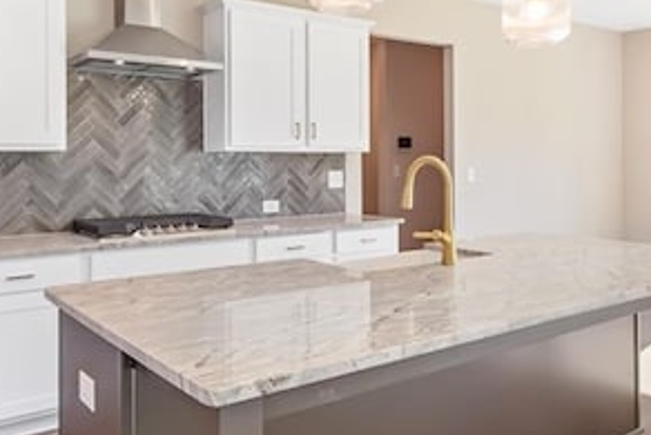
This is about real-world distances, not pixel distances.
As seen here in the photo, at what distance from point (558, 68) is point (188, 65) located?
13.8ft

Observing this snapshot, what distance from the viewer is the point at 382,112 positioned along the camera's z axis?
20.8 ft

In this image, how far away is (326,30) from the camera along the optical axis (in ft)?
14.5

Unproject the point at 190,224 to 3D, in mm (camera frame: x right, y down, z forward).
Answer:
(-756, 22, 3886)

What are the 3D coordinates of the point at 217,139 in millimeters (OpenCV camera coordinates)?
(-654, -493, 4140)

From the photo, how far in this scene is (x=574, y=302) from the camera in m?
1.96

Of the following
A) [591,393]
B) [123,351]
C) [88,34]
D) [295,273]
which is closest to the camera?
[123,351]

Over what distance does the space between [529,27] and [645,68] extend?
522 cm

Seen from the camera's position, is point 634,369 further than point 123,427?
Yes

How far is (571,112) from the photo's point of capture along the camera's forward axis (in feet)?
22.0

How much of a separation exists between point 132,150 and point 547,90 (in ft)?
13.7

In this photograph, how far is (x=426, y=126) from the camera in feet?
20.3

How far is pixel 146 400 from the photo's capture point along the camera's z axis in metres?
1.71

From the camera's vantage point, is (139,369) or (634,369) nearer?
(139,369)

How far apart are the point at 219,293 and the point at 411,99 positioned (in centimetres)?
463

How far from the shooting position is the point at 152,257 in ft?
11.7

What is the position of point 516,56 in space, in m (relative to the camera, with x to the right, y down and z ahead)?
(1.79, -1.51, 6.07)

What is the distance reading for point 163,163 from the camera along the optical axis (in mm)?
4191

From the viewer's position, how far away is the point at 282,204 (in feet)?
15.6

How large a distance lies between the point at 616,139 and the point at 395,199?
2.73 meters

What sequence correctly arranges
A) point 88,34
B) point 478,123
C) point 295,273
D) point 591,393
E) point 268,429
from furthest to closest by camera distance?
point 478,123
point 88,34
point 591,393
point 295,273
point 268,429

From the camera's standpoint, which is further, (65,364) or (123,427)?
(65,364)

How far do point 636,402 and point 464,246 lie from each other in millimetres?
1185
